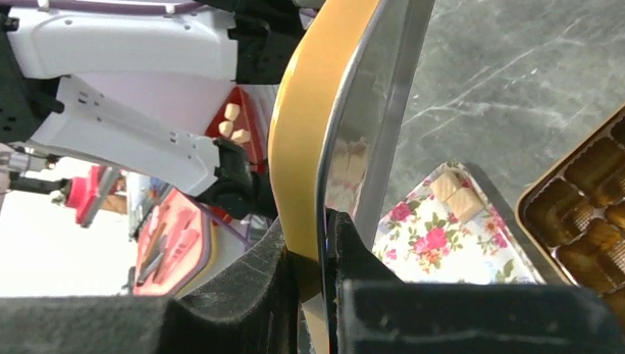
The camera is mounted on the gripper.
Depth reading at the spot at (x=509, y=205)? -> 15.7 in
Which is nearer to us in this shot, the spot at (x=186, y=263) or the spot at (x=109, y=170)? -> The spot at (x=186, y=263)
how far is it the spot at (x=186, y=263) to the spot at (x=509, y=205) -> 23.1 in
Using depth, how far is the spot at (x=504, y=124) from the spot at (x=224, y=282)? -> 15.8 in
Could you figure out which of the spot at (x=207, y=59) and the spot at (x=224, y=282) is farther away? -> The spot at (x=207, y=59)
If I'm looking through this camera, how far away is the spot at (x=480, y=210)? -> 16.4 in
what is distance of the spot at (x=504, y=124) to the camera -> 16.7 in
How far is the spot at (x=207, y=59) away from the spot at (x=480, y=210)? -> 11.5 in
